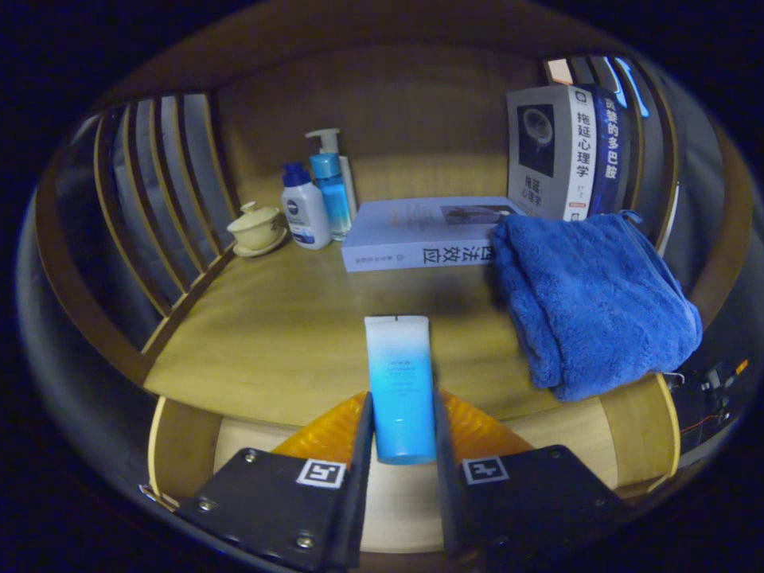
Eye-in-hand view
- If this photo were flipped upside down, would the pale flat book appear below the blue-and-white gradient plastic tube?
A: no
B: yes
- B: yes
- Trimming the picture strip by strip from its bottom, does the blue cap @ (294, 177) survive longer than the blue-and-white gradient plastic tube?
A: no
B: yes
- B: yes
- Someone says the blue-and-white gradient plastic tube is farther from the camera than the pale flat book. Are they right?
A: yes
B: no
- B: no
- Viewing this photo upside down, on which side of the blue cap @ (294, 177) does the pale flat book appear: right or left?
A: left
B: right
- A: left
